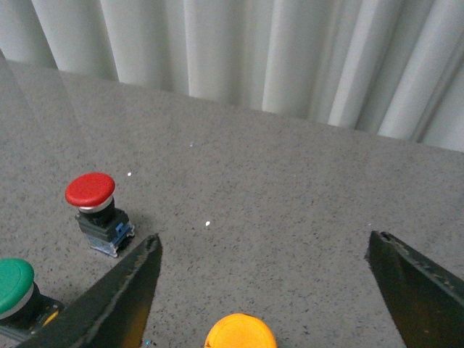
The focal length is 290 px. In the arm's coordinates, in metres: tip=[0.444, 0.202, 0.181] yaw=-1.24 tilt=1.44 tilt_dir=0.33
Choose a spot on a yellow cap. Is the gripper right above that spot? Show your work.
Yellow cap: at (239, 333)
Where the gripper would land: (246, 344)
Error right in the image: about -0.003 m
Error up in the image: about 0.005 m
Image right, in the arm's axes = (cos(yaw), sin(yaw)) = (cos(-1.24), sin(-1.24)) = (0.325, -0.946)
Image up, in the arm's axes = (-sin(yaw), cos(yaw)) = (0.946, 0.325)
Move = error right * image right + error up * image up = -0.003 * (0.325, -0.946) + 0.005 * (0.946, 0.325) = (0.004, 0.004) m
Goal = tip + move = (0.444, 0.202) + (0.004, 0.004) = (0.448, 0.206) m
Distance to move = sqrt(0.004^2 + 0.004^2) = 0.006 m
Lined up (within 0.02 m)? 0.006 < 0.02, so yes
